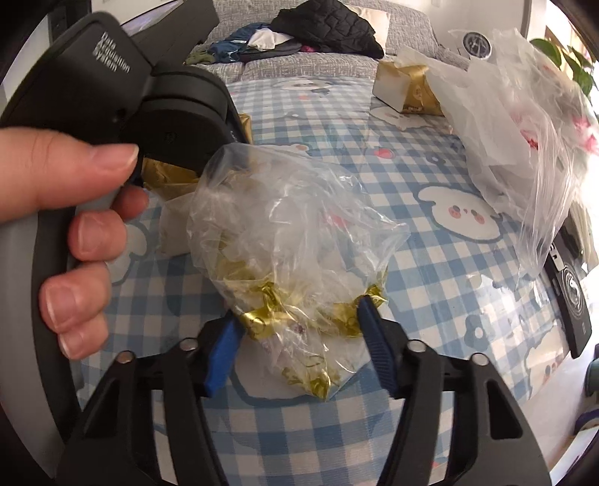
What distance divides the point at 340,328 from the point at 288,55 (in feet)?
3.63

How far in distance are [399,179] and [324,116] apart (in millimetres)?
148

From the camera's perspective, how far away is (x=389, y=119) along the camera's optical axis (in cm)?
28.6

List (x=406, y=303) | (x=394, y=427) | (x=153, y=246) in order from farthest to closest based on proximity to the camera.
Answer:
(x=153, y=246) > (x=406, y=303) > (x=394, y=427)

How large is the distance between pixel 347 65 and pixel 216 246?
3.369 ft

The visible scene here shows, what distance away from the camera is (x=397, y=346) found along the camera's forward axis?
7.6 cm

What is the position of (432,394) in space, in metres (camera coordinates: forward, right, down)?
(0.049, 0.037, 0.044)

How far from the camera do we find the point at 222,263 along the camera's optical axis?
0.319ft

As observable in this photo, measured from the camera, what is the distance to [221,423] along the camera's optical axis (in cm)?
9.2

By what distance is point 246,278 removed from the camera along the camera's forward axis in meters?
0.10

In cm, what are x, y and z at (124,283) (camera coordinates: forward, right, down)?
(13.6, -14.0, 3.1)

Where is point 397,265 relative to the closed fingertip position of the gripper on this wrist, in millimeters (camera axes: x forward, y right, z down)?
(22, 63, -21)

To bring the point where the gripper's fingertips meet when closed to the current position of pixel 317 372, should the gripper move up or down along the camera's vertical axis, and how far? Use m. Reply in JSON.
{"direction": "down", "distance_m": 0.024}

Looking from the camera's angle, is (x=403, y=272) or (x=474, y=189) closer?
(x=403, y=272)

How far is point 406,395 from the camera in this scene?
0.06m

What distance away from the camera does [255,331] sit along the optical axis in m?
0.09

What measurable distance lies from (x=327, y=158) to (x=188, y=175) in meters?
0.14

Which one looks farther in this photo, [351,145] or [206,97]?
[351,145]

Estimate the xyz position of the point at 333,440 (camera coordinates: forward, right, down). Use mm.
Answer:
(89, 15, 106)

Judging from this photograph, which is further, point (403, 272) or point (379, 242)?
point (403, 272)

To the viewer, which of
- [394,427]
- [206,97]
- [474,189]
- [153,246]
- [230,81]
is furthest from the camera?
[230,81]

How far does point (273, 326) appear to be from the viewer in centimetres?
9.4

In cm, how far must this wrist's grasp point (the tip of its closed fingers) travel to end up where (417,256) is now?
9.0

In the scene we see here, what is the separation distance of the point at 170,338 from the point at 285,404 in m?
0.08

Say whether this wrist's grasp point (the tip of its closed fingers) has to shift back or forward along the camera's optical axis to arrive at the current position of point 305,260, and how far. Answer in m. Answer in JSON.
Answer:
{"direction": "back", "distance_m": 0.028}

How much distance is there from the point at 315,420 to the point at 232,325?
0.229 ft

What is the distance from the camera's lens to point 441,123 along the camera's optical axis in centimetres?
30.4
